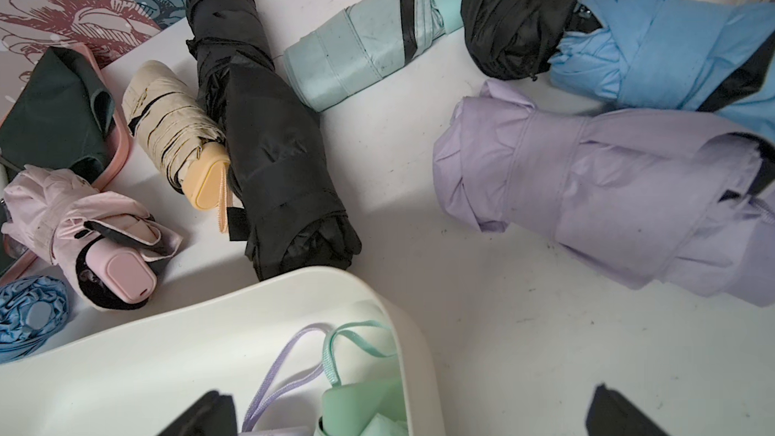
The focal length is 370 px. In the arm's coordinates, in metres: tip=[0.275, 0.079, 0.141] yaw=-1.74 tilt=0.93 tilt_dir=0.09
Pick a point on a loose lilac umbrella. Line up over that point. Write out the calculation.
Loose lilac umbrella: pixel (621, 201)
Spot straight below the gripper: (487, 392)
Offset right in the picture: about 0.077 m
Offset up in the picture: about 0.078 m
Picture right, in the arm's axes = (cos(yaw), sin(yaw)) = (cos(-1.74), sin(-1.74)) = (-0.168, -0.986)
Picture up, in the arm's axes = (-sin(yaw), cos(yaw)) = (0.986, -0.168)
Move = offset right * picture right + offset up * picture up = 0.077 * (-0.168, -0.986) + 0.078 * (0.986, -0.168) = (0.064, -0.089) m
New position = tip + move = (0.275, 0.079) + (0.064, -0.089) = (0.339, -0.010) m
Distance to move = sqrt(0.064^2 + (-0.089)^2) = 0.110 m
Lined up to begin with (within 0.02 m)? 0.110 >= 0.02, so no
